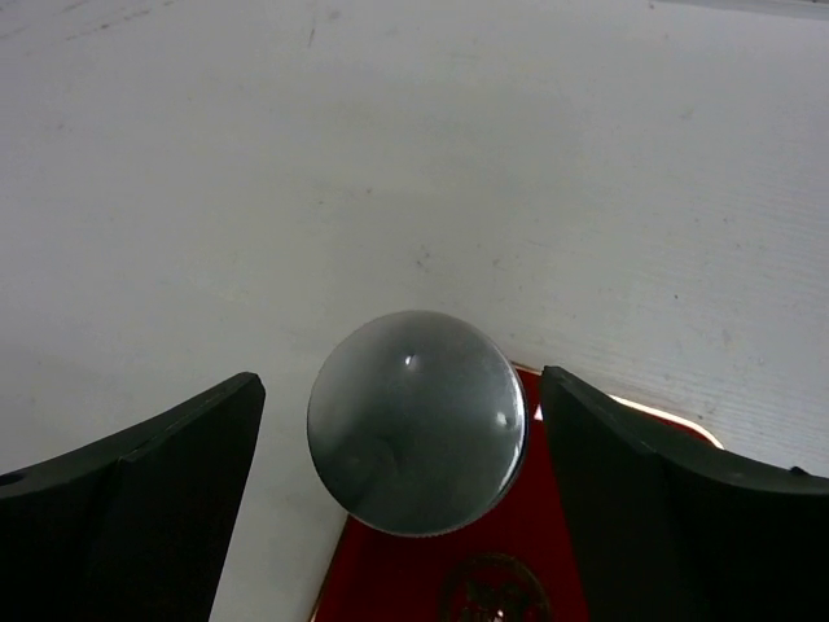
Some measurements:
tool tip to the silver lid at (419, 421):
2.2 centimetres.
